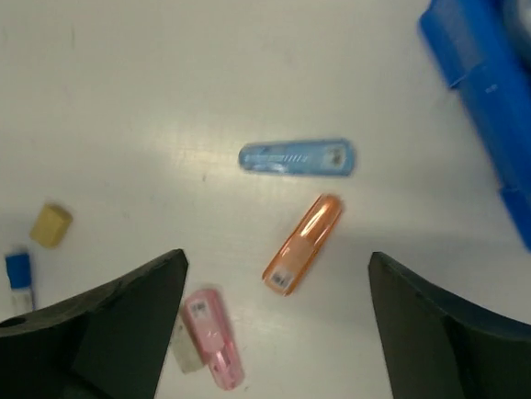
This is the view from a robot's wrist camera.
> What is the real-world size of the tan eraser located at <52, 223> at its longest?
37 millimetres
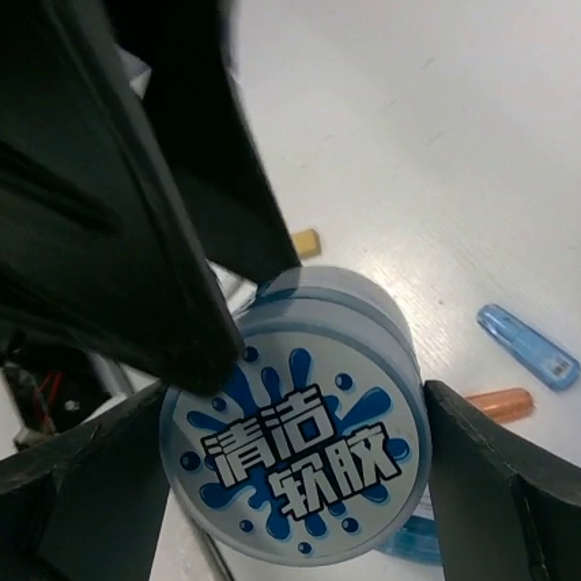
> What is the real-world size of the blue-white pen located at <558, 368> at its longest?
85 millimetres
